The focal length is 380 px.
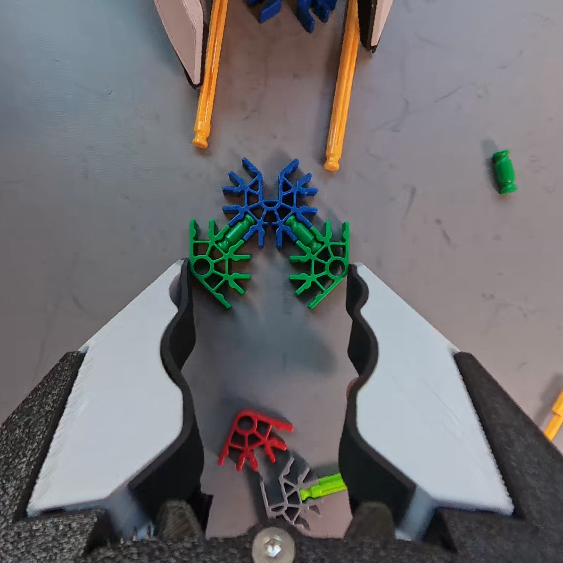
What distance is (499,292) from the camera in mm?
166

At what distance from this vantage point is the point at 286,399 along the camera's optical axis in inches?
6.11

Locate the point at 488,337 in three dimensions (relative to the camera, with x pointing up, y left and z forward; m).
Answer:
(-0.025, -0.089, 0.164)

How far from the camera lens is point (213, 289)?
0.485 ft

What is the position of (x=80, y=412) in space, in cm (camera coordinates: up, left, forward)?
(-2.6, 4.0, 7.4)

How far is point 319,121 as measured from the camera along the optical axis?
16.2 cm

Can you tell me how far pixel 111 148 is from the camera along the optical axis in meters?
0.154

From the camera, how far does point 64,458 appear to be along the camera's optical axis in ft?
0.212

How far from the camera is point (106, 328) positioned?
0.098 m

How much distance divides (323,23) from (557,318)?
0.522ft

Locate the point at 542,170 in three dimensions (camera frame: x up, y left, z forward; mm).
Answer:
(47, -112, 170)

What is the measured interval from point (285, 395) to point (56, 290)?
101 millimetres

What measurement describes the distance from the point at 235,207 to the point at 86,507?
11.4cm

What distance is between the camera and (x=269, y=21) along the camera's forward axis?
0.162 meters

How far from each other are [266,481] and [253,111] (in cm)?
15.2

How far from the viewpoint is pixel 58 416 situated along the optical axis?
0.073 metres
